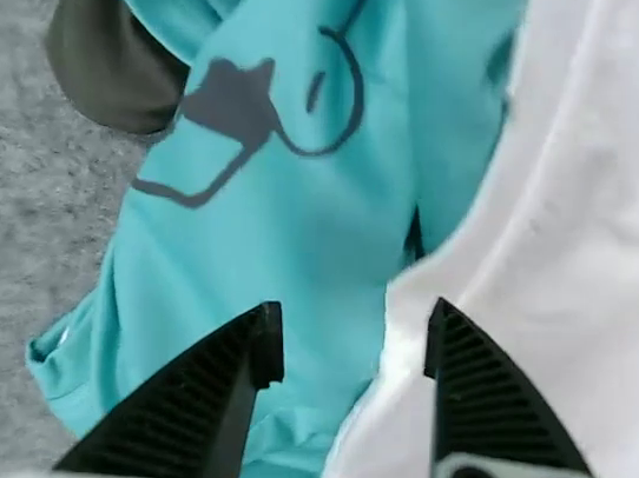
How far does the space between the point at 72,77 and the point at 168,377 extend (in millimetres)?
128

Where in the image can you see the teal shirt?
(294, 190)

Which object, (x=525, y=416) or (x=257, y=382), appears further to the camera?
(x=257, y=382)

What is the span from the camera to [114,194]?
0.206m

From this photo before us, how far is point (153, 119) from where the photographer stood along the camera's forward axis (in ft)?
0.603

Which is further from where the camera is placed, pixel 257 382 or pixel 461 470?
pixel 257 382

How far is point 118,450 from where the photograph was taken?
8.4 cm

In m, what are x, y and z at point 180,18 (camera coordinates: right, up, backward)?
(-0.042, 0.067, -0.160)

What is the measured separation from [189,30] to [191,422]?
0.118m

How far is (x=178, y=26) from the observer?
6.29 inches

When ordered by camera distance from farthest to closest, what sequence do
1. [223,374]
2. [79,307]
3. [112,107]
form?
[79,307], [112,107], [223,374]

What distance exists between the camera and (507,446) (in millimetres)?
86

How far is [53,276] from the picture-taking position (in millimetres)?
209

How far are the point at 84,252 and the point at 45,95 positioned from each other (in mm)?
61

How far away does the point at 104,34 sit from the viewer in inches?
6.67

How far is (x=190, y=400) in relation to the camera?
0.315ft

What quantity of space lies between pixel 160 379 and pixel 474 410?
0.187 ft

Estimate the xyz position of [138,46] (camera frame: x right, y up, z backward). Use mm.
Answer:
(-57, 61, -168)
